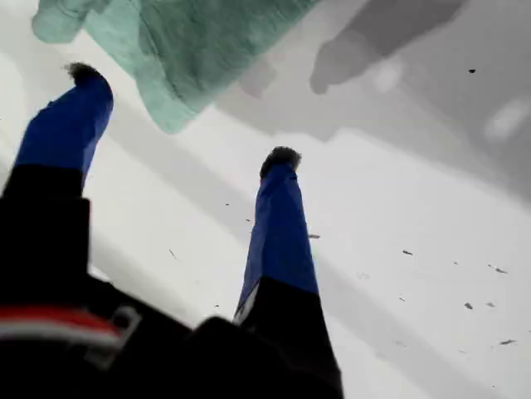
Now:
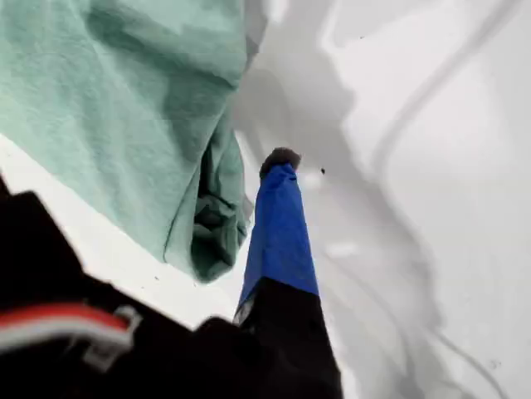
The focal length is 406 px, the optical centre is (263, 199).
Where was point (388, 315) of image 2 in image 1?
out of view
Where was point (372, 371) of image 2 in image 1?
out of view
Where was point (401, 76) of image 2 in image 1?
out of view
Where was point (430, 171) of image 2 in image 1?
out of view
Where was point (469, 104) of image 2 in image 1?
out of view
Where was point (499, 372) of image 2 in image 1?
out of view
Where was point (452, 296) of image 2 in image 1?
out of view
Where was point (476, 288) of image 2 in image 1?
out of view
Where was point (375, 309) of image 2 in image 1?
out of view
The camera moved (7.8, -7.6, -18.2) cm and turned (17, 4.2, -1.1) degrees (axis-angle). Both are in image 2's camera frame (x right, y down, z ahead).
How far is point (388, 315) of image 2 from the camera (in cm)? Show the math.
Same point in image 1: out of view, so can't triangulate
Depth ≈ 28.8 cm
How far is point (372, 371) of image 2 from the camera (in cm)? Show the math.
Same point in image 1: out of view, so can't triangulate
Depth ≈ 31.1 cm
